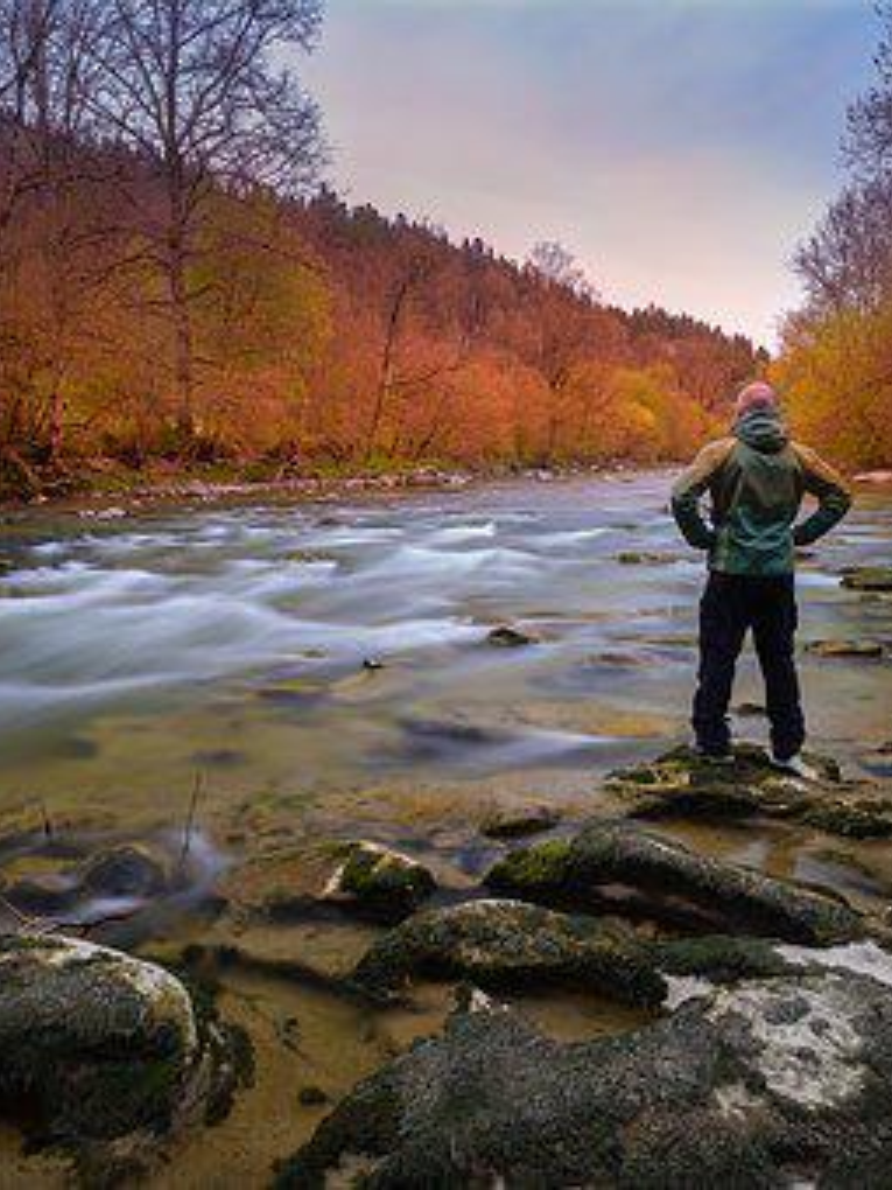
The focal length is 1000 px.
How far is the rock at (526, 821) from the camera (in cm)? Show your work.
Endpoints: (479, 829), (562, 813)
Physical size ≈ 36.0 cm
Size in the image = √((562 - 479)² + (829 - 813)²) = 85 px
Depth = focal length · physical size / size in the image = 1000 · 36.0 / 85 = 423.5 cm
